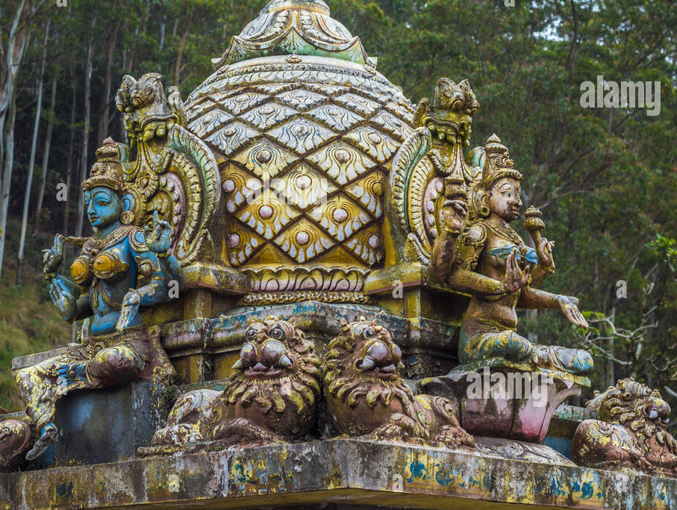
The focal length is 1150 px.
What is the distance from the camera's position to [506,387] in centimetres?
493

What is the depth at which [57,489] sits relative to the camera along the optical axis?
464 cm

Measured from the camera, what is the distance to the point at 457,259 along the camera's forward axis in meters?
5.13

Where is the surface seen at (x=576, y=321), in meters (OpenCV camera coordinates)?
(1.08, 0.30, 5.28)

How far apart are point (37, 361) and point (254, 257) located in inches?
50.8

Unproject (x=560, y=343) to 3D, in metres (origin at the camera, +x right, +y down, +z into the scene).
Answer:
(4.58, 1.83, 23.91)

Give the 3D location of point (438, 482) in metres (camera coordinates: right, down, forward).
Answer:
(0.36, 0.81, 4.13)

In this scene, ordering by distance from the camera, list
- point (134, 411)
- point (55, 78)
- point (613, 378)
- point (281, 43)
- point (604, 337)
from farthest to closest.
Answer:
point (55, 78), point (613, 378), point (604, 337), point (281, 43), point (134, 411)

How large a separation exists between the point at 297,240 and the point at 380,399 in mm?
1383

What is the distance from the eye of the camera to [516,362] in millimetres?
4966

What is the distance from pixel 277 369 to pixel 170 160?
5.09ft

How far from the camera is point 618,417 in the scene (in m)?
5.44

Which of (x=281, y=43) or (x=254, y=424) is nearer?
(x=254, y=424)

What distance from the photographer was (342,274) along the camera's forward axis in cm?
539

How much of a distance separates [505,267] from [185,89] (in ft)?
71.1

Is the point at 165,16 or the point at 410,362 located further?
the point at 165,16

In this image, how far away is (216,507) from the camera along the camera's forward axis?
4512 millimetres

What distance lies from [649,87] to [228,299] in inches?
803

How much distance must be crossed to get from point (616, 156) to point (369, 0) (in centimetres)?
1092

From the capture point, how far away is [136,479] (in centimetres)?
440

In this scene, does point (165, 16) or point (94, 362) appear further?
point (165, 16)

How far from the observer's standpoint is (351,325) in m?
4.34

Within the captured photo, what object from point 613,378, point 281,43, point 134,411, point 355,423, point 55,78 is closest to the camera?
point 355,423
